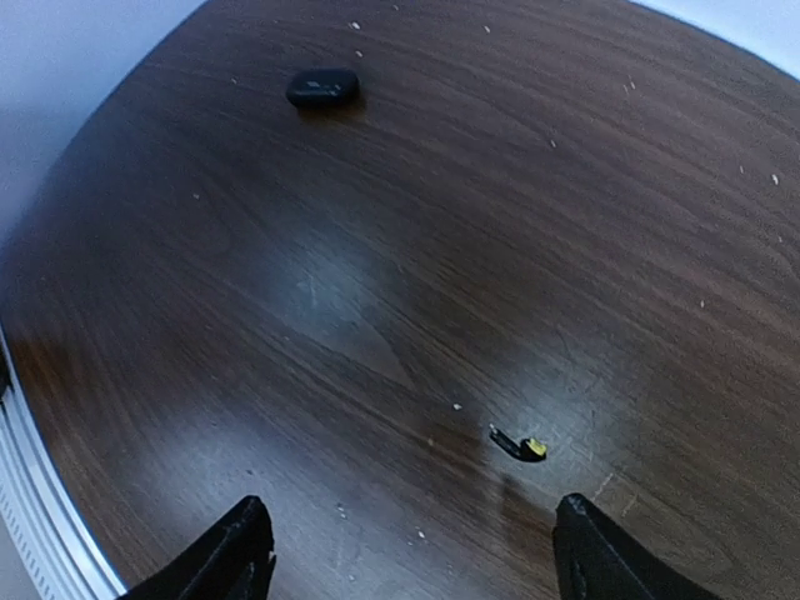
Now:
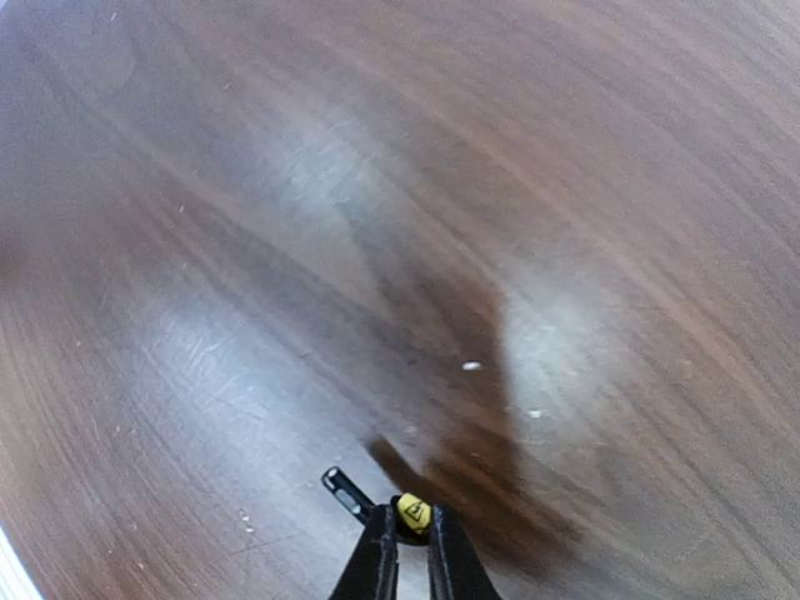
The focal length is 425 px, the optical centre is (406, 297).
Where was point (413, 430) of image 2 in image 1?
[431, 442]
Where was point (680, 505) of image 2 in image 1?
[584, 467]
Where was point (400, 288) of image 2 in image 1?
[419, 373]
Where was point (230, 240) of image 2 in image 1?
[323, 356]
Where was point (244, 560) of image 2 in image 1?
[340, 538]
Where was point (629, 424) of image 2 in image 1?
[543, 425]
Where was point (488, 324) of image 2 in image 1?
[464, 385]
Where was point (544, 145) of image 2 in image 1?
[484, 292]
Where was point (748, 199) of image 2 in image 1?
[602, 298]
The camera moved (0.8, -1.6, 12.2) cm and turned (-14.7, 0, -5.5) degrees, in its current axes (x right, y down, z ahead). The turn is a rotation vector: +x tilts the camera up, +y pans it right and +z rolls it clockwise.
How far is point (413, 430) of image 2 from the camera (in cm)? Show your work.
Same point in image 1: (431, 442)
Lens distortion: small
With the camera's turn undone = (431, 442) rotated by (14.7, 0, 5.5) degrees = (421, 330)
Disparity in y = 330 - 430 = -100 px
Pixels from centre = 330 - 297 = 33 px
Depth = (focal length · move down - pixels from centre · move ahead) / disparity = (425 · (-1.6) - 33 · 12.2) / (-100) = (-680 - 402.6) / (-100) = -1082.6 / (-100) = 10.8 cm
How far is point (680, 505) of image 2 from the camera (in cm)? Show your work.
Same point in image 1: (584, 467)
Lens distortion: too large to triangulate
Estimated depth ≈ 9.6 cm
